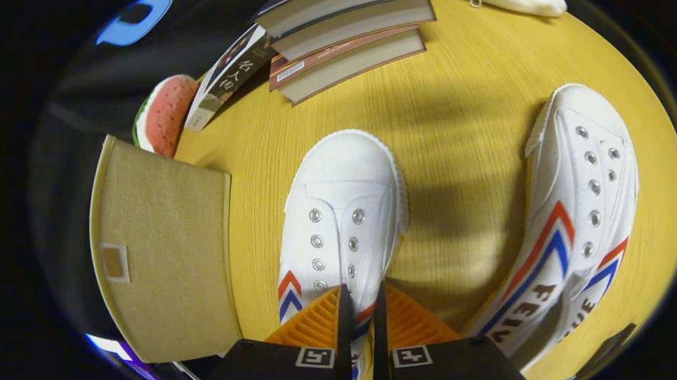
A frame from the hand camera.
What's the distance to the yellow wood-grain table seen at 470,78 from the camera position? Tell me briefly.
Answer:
About 15.9 cm.
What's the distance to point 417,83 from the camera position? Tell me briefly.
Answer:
About 18.4 cm.
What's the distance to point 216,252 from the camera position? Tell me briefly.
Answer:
About 24.5 cm.
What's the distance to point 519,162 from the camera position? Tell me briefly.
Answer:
About 12.6 cm.
